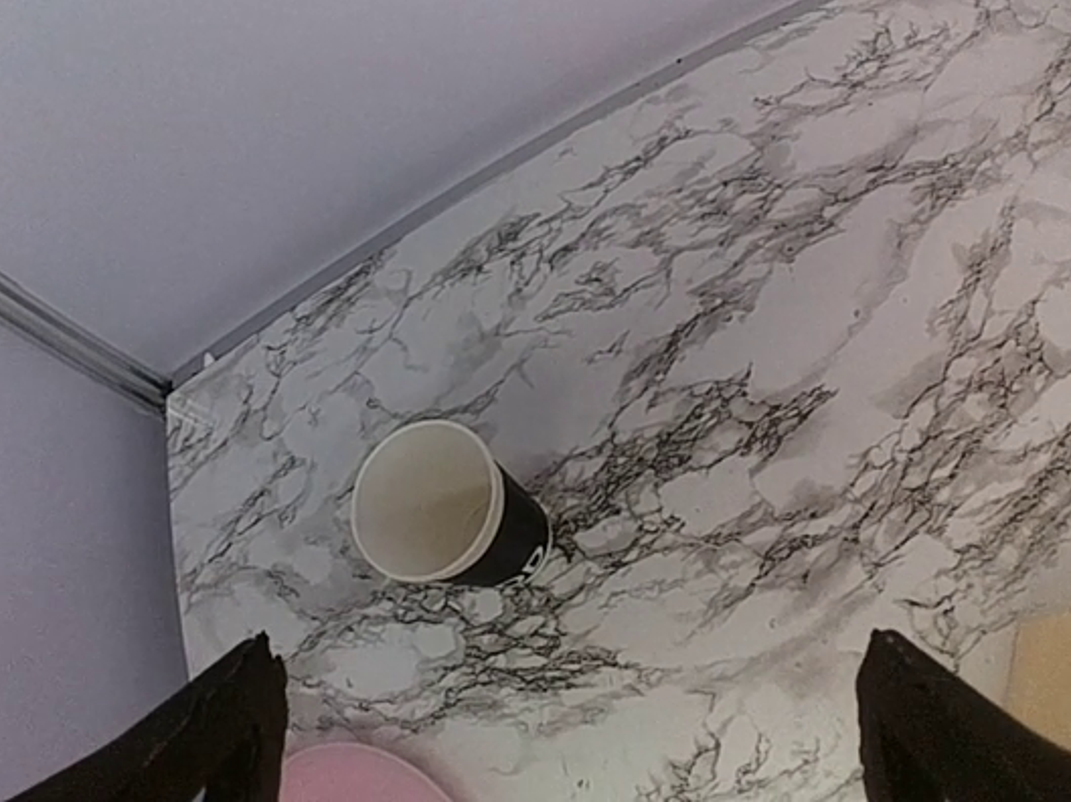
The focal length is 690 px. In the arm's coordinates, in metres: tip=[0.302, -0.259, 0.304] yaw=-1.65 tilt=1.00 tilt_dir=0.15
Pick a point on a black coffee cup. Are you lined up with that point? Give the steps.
Black coffee cup: at (440, 513)
Going straight down, the gripper lands at: (753, 682)
Offset right in the picture ≈ -0.143 m
Offset up in the picture ≈ 0.092 m
Picture right, in the arm's axes = (cos(yaw), sin(yaw)) = (cos(-1.65), sin(-1.65)) = (-0.079, -0.997)
Picture up, in the arm's axes = (-sin(yaw), cos(yaw)) = (0.997, -0.079)
Move = offset right * picture right + offset up * picture up = -0.143 * (-0.079, -0.997) + 0.092 * (0.997, -0.079) = (0.103, 0.135) m
Target = tip + move = (0.302, -0.259) + (0.103, 0.135) = (0.405, -0.124) m
Length of the move = sqrt(0.103^2 + 0.135^2) = 0.170 m
Lined up (within 0.02 m)? 0.170 >= 0.02, so no
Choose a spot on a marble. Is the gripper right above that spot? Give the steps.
Marble: at (827, 335)
Going straight down, the gripper lands at: (753, 682)
Offset right in the picture ≈ 0.070 m
Offset up in the picture ≈ 0.205 m
Picture right, in the arm's axes = (cos(yaw), sin(yaw)) = (cos(-1.65), sin(-1.65)) = (-0.079, -0.997)
Picture up, in the arm's axes = (-sin(yaw), cos(yaw)) = (0.997, -0.079)
Move = offset right * picture right + offset up * picture up = 0.070 * (-0.079, -0.997) + 0.205 * (0.997, -0.079) = (0.199, -0.086) m
Target = tip + move = (0.302, -0.259) + (0.199, -0.086) = (0.501, -0.345) m
Length of the move = sqrt(0.199^2 + (-0.086)^2) = 0.217 m
Lined up (within 0.02 m)? 0.217 >= 0.02, so no
